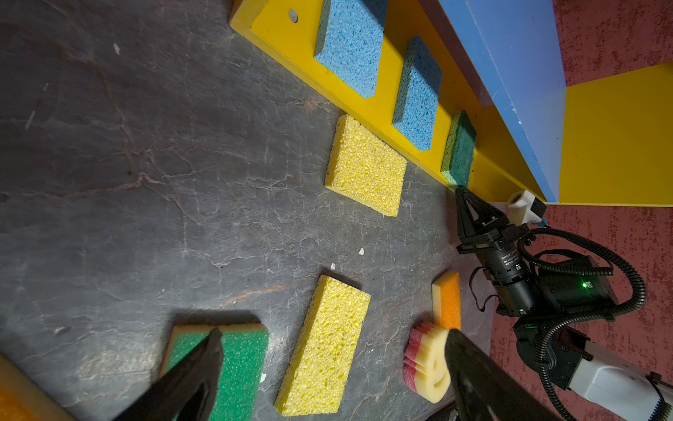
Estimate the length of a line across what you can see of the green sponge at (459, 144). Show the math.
Physical size ≈ 12.7 cm
Endpoints: (452, 186), (466, 112)
Size in the image = √((466 - 452)² + (186 - 112)²) = 75 px
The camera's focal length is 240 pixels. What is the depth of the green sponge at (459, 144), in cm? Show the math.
Distance = focal length · physical size / size in the image = 240 · 12.7 / 75 = 40.6 cm
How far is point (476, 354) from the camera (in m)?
0.08
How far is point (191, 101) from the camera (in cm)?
17.0
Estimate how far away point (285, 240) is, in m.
0.22
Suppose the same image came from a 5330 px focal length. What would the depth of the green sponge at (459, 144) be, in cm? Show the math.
Distance = focal length · physical size / size in the image = 5330 · 12.7 / 75 = 902.5 cm
